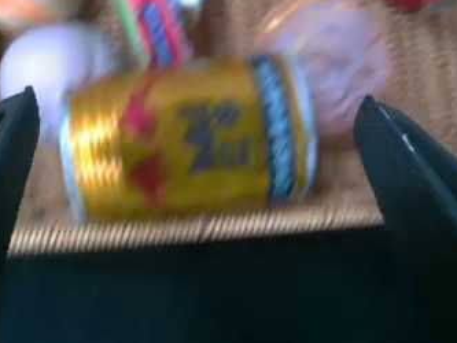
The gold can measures 0.060 metres across.
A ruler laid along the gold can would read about 0.100 metres.
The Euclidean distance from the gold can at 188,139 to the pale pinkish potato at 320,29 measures 0.089 metres.
